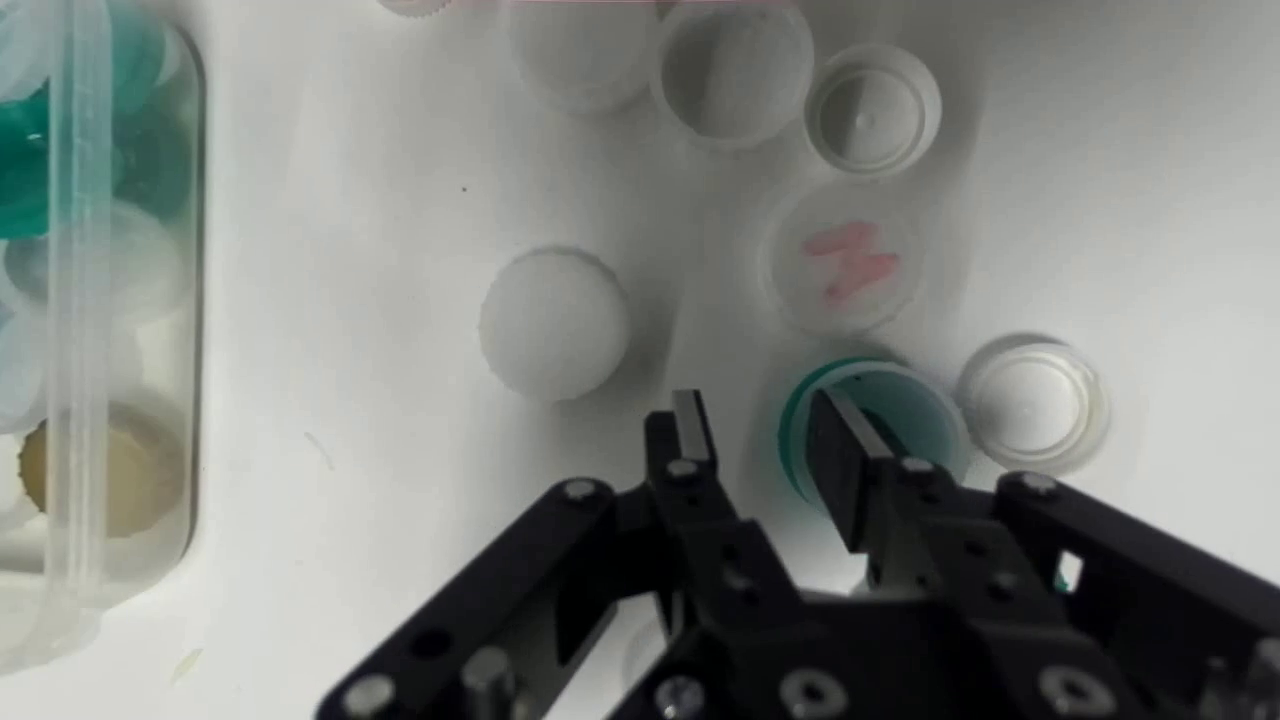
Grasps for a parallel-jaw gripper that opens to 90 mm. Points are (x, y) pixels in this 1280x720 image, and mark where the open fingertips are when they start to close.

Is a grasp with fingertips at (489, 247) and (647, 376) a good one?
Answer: Yes

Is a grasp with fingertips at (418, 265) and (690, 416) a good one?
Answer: Yes

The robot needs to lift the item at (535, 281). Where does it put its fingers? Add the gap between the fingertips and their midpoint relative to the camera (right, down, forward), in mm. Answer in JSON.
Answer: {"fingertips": [[496, 210], [619, 438]], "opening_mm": 70, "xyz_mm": [-19, -10, 185]}

